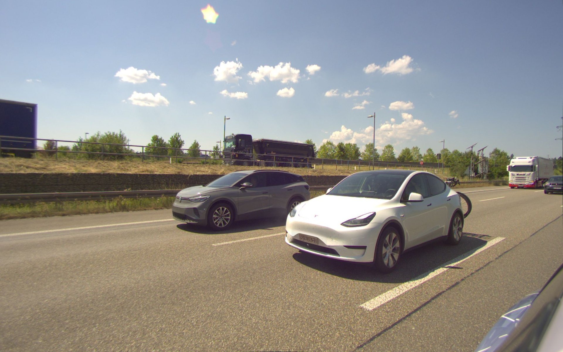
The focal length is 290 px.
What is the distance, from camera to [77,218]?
972 cm

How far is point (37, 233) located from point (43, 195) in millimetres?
3576

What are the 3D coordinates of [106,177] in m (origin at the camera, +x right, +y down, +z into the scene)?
(-8.15, 0.21, 13.84)

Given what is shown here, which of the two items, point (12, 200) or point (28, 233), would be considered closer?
point (28, 233)

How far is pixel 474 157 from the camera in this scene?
4601 centimetres

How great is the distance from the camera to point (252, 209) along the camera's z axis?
328 inches

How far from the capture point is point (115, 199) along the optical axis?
1147 cm

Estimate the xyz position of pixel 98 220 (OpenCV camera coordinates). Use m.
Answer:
(-5.73, 1.46, 9.33)

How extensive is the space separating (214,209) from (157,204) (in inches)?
238

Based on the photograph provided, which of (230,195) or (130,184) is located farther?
(130,184)

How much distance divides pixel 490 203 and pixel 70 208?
63.8 feet

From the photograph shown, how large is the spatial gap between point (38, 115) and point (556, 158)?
60687 mm

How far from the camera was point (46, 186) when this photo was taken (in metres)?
12.4

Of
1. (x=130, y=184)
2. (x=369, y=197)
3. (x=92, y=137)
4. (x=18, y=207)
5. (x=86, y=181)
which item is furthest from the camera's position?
(x=92, y=137)

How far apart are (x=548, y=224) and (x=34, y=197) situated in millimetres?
16604

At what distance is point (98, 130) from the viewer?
3847cm

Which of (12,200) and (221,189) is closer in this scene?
(221,189)

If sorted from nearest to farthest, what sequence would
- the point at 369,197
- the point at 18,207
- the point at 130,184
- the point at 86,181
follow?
the point at 369,197
the point at 18,207
the point at 86,181
the point at 130,184

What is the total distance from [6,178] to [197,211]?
31.1 ft

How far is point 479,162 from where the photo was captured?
4854cm

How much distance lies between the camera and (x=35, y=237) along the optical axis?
684cm

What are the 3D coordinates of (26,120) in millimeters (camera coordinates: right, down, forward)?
(-16394, -3265, 18979)

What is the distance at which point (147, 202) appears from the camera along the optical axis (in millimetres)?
12357
